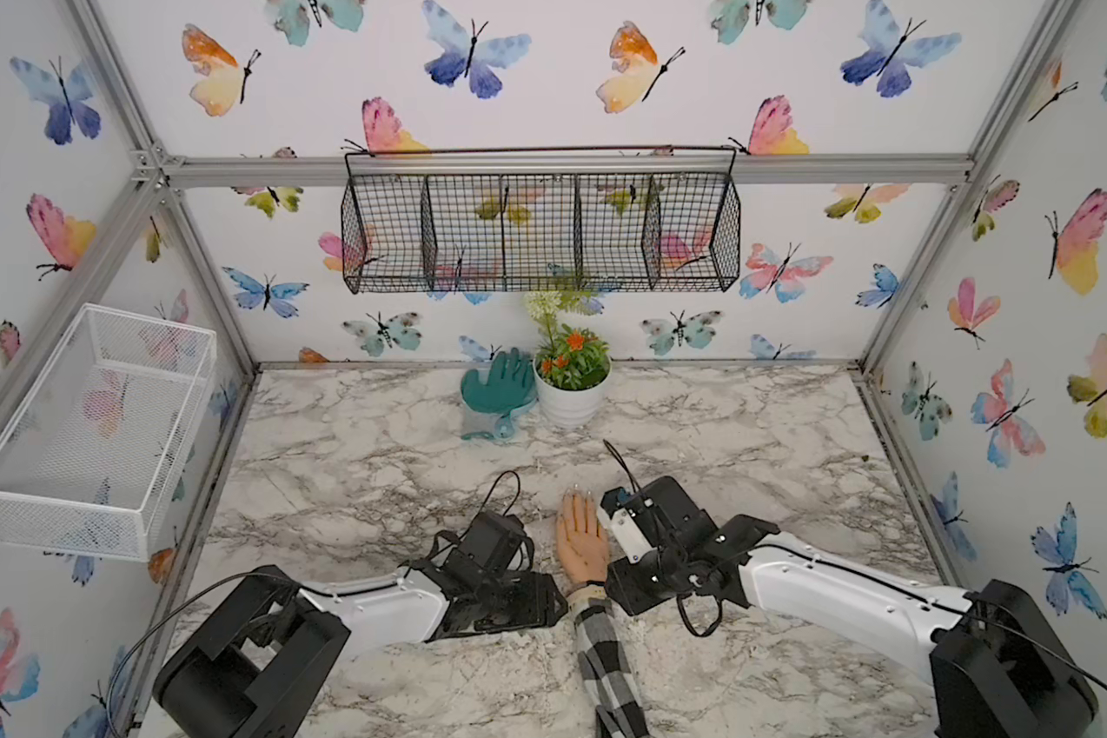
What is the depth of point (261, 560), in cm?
98.3
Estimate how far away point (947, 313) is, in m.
1.050
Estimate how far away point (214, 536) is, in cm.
100.9
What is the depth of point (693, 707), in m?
0.849
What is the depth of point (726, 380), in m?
1.217
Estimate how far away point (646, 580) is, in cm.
76.2
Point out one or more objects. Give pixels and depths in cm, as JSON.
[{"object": "white flower pot", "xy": [566, 408], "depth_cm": 109.8}, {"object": "green artificial plant", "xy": [573, 359], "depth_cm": 100.1}]
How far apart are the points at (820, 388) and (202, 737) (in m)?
1.104
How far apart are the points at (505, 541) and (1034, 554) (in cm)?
71.0
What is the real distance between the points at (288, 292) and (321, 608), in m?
0.795
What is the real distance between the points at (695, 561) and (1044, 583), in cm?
54.6
